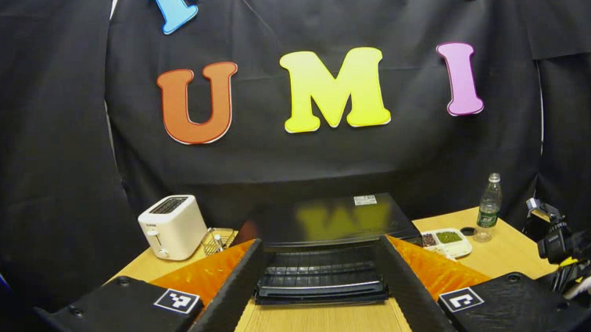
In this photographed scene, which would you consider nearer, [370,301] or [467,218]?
[370,301]

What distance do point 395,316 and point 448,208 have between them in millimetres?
569

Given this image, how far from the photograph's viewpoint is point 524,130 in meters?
0.664

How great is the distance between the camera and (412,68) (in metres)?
0.688

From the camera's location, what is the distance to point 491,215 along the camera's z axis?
0.455 metres

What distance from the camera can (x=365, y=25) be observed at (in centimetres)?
68.4

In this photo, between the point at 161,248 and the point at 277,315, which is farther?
the point at 161,248

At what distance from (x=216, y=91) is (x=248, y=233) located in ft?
1.788

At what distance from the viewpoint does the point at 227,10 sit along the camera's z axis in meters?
0.697

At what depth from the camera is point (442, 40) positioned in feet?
2.133

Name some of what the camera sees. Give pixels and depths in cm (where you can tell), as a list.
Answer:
- clear bottle (489, 207)
- electric oven (327, 239): 39.0 cm
- divided snack tray (449, 240): 52.5 cm
- white toaster (172, 226): 56.9 cm

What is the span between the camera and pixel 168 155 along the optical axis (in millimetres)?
799

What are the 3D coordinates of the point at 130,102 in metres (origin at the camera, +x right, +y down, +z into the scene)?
(-0.633, -0.241, 0.762)

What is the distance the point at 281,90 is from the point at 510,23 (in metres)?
1.006

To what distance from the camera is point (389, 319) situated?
1.195ft

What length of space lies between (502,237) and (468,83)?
0.585m

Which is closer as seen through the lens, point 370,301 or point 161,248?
point 370,301

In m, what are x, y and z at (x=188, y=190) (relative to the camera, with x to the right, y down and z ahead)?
(-0.373, 0.104, 0.814)
